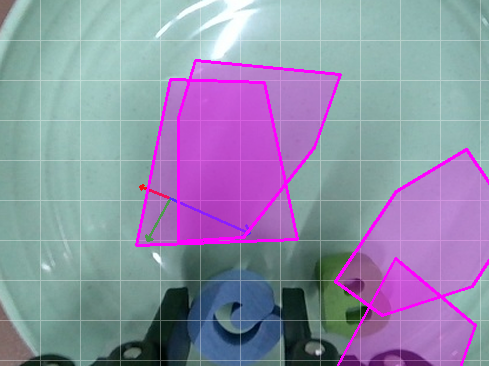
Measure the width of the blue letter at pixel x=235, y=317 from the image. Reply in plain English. A grasp on the blue letter at pixel x=235, y=317 requires a jaw opening of about 1.2 inches.
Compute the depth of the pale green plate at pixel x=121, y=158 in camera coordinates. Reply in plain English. Along the camera's viewing axis, the pale green plate at pixel x=121, y=158 is 6.1 inches out.
